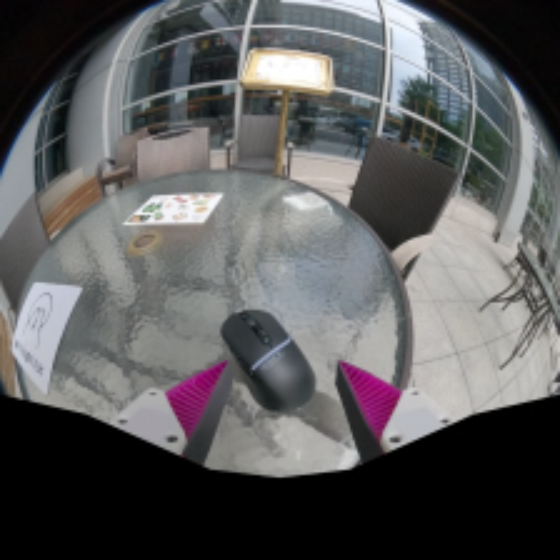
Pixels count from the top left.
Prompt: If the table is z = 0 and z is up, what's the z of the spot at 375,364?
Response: Approximately 0.000 m.

